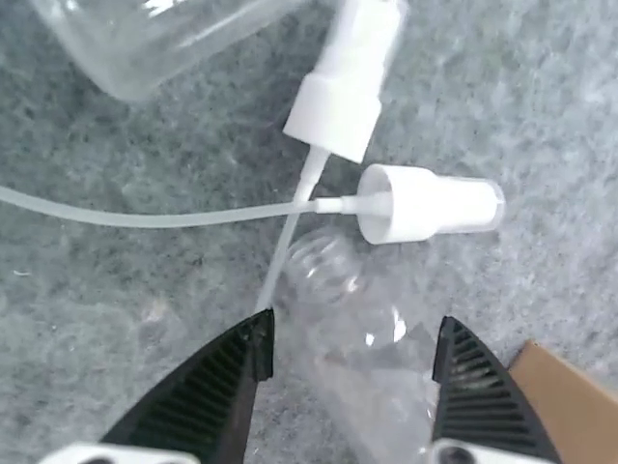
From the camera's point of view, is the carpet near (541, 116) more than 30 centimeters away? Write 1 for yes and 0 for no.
0
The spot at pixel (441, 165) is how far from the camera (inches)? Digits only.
5.7
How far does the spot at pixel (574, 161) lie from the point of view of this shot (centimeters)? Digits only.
15.9
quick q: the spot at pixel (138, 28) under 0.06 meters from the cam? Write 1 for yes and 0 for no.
0
